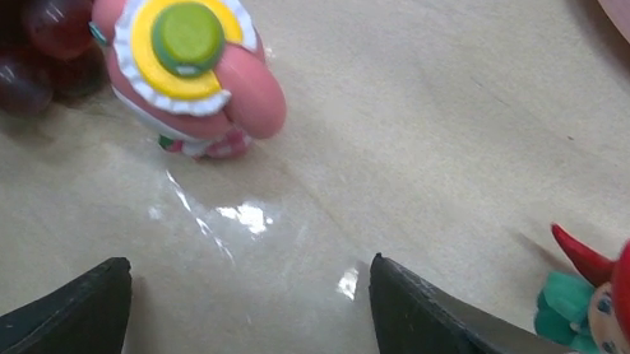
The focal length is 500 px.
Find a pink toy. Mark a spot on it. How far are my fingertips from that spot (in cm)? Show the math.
Where the fingertips would meet: at (247, 269), depth ≈ 14.9 cm
Pink toy: at (186, 66), depth ≈ 11.2 cm
Ahead = object depth − fingertip depth = 11.2 − 14.9 = -3.7 cm
Right of the fingertips ≈ -1.3 cm
Down from the fingertips ≈ -5.0 cm
Straight-line distance = √(ahead² + right² + down²) = √((-3.7)² + (-1.3)² + (-5.0)²) = 6.4 cm
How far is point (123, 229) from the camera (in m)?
0.162
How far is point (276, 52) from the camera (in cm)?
17.4
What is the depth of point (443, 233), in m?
0.157
